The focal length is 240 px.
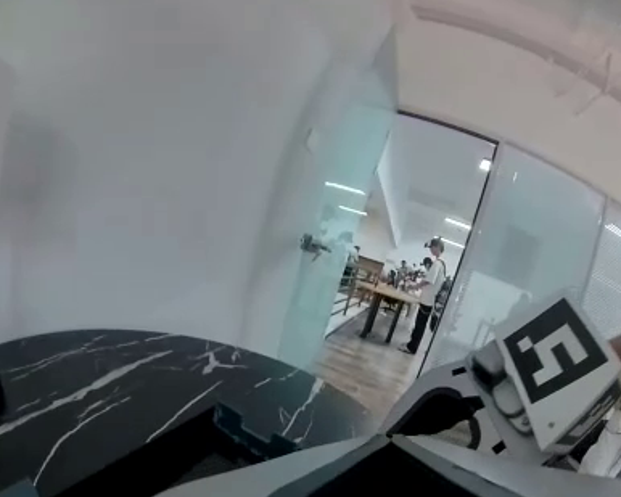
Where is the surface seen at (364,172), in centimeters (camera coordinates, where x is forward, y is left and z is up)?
(179.7, -37.2, 56.7)

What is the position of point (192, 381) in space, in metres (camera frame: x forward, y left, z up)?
(0.389, 0.222, -0.217)

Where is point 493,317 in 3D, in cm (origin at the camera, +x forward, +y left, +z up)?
(151.4, -144.3, -50.0)

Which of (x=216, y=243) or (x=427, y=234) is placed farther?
(x=427, y=234)

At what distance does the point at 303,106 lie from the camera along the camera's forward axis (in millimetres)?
1017

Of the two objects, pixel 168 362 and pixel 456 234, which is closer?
pixel 168 362

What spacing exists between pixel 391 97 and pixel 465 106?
25.48 inches

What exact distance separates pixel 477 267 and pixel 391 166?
1188 millimetres

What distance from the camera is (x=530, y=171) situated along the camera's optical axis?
150.8 centimetres

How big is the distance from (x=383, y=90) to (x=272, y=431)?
1.997 metres

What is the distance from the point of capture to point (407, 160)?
2083 millimetres

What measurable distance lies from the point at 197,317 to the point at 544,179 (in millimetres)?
2498

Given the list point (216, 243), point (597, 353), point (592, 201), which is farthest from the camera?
point (592, 201)

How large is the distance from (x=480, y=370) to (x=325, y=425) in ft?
1.033

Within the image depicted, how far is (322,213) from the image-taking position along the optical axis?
142.0cm

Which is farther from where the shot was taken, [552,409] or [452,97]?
[452,97]

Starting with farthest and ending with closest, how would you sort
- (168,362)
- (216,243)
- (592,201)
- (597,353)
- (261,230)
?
(592,201)
(261,230)
(216,243)
(168,362)
(597,353)

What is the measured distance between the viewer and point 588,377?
2.23 inches

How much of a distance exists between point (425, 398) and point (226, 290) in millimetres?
855

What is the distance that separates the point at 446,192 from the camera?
6.342 ft

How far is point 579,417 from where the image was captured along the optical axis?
0.049 metres

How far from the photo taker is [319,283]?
1.626 meters

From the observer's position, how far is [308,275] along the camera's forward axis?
144.8 centimetres
